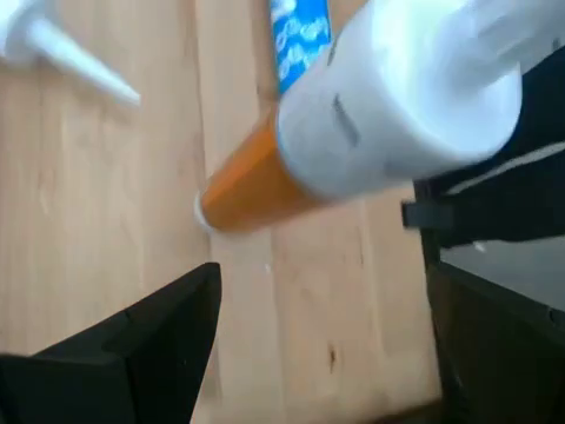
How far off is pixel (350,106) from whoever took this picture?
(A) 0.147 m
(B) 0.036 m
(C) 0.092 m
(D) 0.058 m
C
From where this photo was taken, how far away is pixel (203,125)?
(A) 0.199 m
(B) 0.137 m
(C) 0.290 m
C
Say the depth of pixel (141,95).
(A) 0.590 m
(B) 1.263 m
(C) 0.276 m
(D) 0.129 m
C
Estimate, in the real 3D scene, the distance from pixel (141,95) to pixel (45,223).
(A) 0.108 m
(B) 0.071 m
A
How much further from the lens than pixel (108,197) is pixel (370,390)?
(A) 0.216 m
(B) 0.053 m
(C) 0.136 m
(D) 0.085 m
B
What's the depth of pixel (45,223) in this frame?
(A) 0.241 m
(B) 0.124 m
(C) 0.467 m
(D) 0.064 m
A
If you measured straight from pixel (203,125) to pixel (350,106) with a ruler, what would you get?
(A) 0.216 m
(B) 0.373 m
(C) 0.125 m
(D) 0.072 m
A
